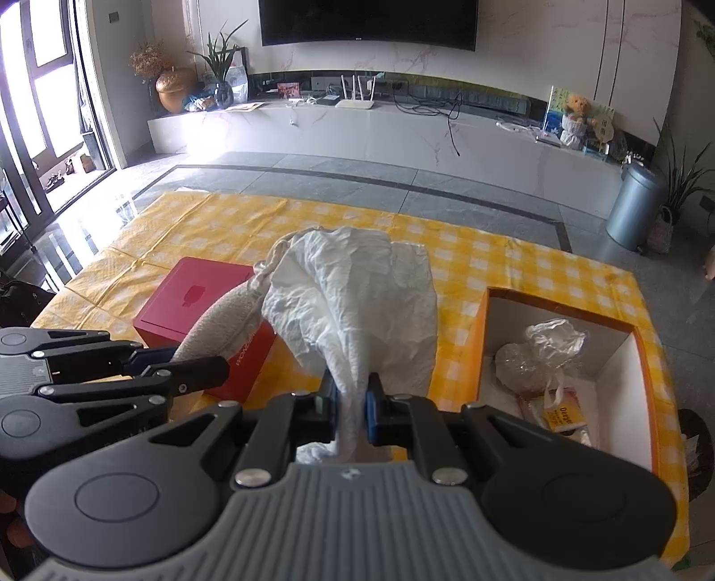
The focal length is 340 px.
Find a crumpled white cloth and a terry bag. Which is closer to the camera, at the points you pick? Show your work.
Crumpled white cloth: pixel (358, 303), depth ≈ 12.2 cm
Terry bag: pixel (224, 317), depth ≈ 17.7 cm
Comparison: 12.2 < 17.7
Answer: crumpled white cloth
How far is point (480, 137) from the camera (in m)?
1.45
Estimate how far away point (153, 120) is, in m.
1.94
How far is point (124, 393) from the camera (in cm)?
11.1
